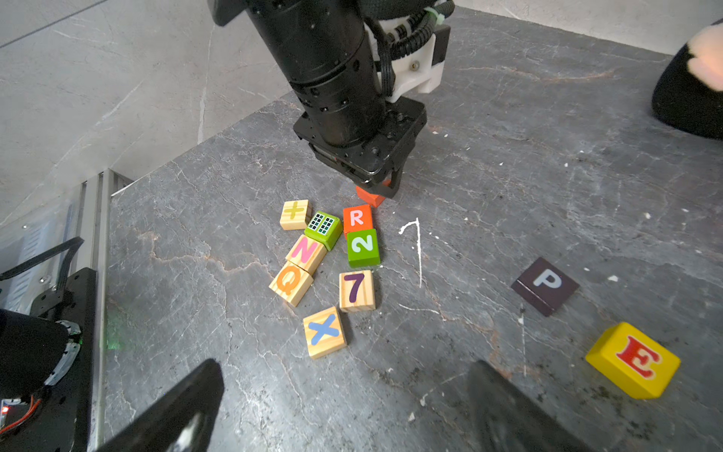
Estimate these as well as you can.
### Estimate the camera's range to the point at (50, 227). Answer in cm. No need to be exact.
About 39 centimeters.

### Estimate the camera's range to the point at (273, 37). Answer in cm. No need to be exact.
About 13 centimeters.

### Estimate the camera's range to the point at (460, 147). Answer in cm. No need to be exact.
About 30 centimeters.

### Estimate the camera's range to the point at (69, 243). Answer in cm. No need to be exact.
About 32 centimeters.

### Estimate the camera's range to the point at (347, 235). Answer in cm. No need to be exact.
About 25 centimeters.

